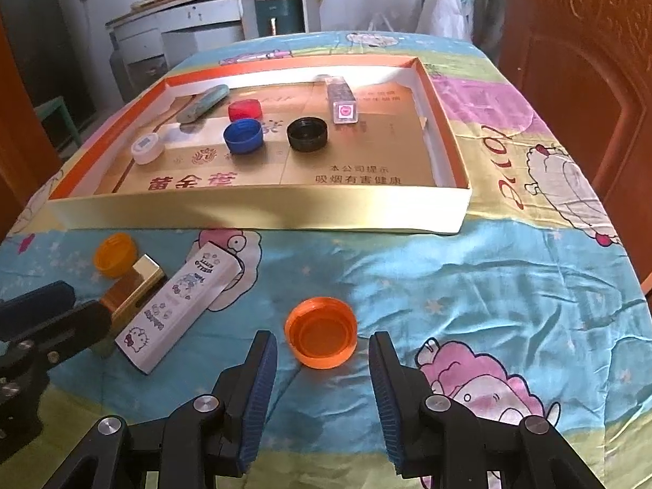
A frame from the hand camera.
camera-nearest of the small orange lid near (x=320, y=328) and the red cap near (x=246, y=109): The small orange lid
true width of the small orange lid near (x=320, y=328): 30 millimetres
